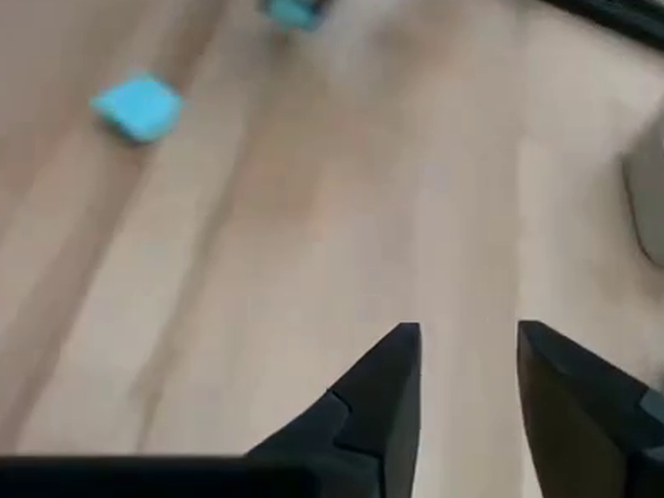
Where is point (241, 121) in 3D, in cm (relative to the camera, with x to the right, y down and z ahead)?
(-5.5, -8.0, 35.1)

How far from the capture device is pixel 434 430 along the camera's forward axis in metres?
0.277

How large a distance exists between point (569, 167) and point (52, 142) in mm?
351

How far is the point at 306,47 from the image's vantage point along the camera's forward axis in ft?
1.314

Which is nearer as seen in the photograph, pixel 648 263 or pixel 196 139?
pixel 196 139

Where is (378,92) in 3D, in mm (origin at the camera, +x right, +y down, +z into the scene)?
(35, -115, 397)

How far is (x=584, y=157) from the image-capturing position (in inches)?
16.58

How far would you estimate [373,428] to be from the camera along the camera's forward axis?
0.211 feet

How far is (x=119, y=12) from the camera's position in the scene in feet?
1.220

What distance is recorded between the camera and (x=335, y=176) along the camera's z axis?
34.7cm

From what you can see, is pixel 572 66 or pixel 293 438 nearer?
pixel 293 438

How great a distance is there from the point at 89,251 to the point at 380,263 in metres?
0.152

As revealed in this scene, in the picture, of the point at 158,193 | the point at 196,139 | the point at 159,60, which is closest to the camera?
the point at 158,193

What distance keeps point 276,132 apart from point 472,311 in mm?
167

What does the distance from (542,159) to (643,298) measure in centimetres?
13.0

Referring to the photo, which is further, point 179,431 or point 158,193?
point 158,193

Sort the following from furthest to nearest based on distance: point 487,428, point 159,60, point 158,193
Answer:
1. point 159,60
2. point 158,193
3. point 487,428

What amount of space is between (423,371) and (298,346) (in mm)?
70

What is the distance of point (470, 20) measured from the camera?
47.6cm

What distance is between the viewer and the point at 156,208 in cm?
30.6

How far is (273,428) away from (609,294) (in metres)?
0.245

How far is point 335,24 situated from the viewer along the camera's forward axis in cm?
42.3

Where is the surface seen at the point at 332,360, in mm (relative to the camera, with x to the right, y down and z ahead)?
(1, 58, 284)
